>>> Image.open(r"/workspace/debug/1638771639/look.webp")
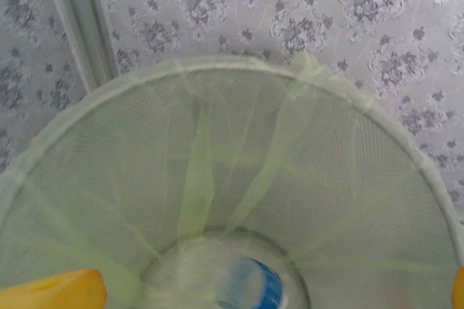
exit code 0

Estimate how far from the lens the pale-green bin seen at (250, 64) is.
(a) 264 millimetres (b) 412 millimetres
a
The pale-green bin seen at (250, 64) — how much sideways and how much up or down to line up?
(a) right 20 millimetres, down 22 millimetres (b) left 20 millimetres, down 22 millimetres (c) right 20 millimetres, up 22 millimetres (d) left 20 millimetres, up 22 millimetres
d
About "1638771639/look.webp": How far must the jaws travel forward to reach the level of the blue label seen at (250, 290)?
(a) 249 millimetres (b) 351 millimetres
a
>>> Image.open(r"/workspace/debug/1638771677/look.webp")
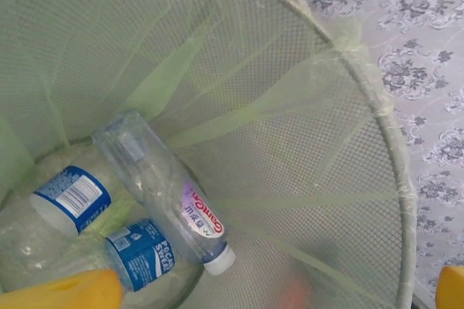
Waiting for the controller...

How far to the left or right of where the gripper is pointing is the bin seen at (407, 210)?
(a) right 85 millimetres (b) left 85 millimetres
a
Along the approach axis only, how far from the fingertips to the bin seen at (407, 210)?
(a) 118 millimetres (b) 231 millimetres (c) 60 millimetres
a
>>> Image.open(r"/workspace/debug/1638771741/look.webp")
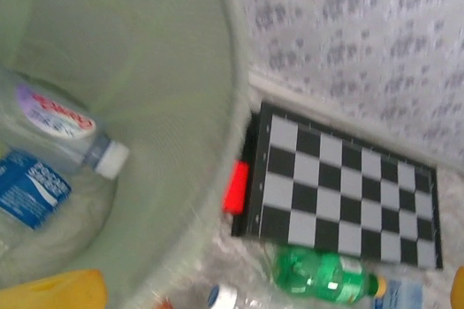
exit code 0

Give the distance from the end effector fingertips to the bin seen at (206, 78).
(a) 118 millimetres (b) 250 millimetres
a
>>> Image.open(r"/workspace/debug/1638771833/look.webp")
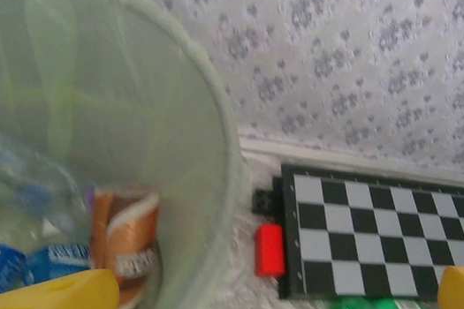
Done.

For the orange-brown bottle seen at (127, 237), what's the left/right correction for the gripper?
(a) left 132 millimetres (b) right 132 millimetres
a
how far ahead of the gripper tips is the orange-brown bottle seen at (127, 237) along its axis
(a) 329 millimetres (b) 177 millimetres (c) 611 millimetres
b
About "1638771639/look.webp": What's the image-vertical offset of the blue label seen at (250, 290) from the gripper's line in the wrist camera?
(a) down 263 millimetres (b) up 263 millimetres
a
